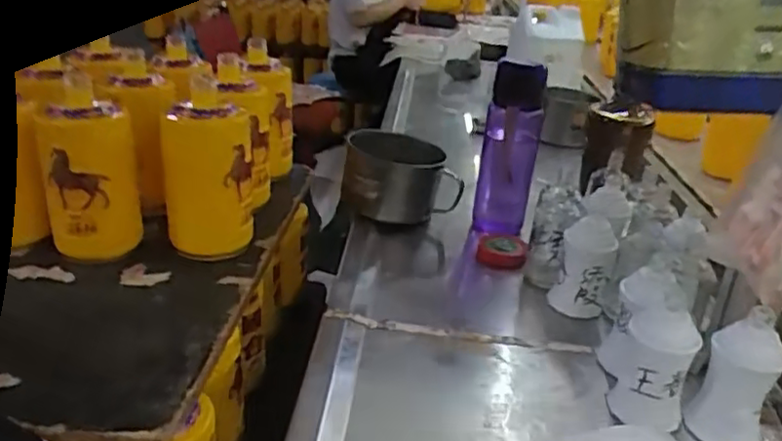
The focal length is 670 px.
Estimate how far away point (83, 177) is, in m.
0.650
